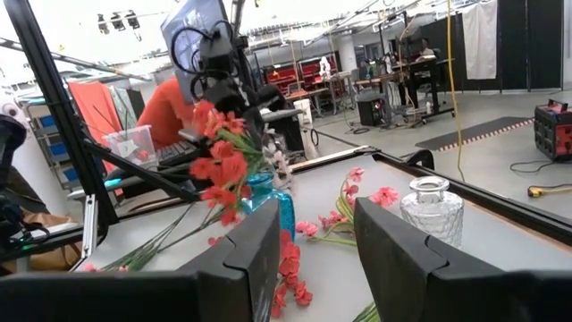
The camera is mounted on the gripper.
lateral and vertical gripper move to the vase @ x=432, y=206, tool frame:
right by 6.3 in, down by 4.5 in
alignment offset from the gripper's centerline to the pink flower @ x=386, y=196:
right by 6.2 in, down by 6.9 in
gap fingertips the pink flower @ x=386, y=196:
16.7 in
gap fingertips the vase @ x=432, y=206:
11.4 in
